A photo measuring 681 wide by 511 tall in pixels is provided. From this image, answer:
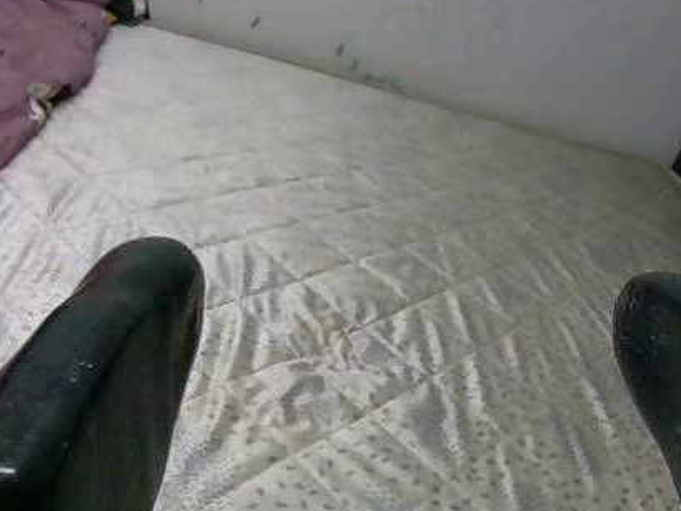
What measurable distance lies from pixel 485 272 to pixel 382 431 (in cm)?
35.5

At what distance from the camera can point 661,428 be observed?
90 millimetres

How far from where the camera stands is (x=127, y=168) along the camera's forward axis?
0.857 metres

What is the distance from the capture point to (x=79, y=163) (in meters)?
0.835

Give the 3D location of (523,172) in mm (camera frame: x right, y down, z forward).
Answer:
(342, -155, 1244)

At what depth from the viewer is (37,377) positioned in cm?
6.6

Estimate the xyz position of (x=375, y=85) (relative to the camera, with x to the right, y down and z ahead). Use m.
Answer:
(0.074, -0.361, 1.427)

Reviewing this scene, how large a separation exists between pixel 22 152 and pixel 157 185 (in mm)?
162

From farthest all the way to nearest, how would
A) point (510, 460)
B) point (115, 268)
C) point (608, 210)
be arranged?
1. point (608, 210)
2. point (510, 460)
3. point (115, 268)

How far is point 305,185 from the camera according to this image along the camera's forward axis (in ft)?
3.120

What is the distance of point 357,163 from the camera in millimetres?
1060

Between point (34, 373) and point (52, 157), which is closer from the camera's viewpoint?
point (34, 373)

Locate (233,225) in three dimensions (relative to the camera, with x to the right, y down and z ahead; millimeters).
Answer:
(-127, -36, 814)

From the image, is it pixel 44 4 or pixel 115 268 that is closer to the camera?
pixel 115 268

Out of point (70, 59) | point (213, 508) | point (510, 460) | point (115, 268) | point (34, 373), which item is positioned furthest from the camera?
point (70, 59)

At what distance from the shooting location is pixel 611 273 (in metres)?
0.995

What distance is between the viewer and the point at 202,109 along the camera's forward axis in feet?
3.508

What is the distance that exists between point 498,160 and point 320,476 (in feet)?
2.810

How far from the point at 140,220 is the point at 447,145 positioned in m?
0.656

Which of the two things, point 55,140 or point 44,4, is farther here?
point 44,4

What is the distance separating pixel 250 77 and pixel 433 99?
417mm

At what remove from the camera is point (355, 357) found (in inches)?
26.65

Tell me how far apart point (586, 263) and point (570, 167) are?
41.1cm
